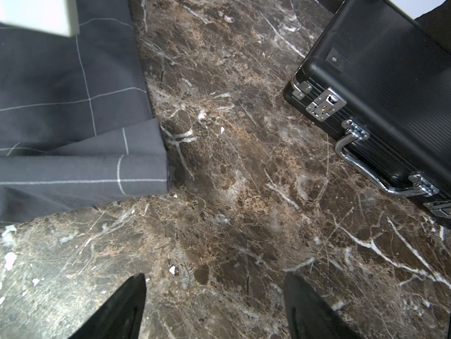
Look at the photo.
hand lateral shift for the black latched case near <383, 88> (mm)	right: 203
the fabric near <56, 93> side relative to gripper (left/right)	left
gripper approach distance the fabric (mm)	155
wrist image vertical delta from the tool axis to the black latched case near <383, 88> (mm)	up: 71
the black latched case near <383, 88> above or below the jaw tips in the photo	above
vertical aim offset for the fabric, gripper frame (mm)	up: 68
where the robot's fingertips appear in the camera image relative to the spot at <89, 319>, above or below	above
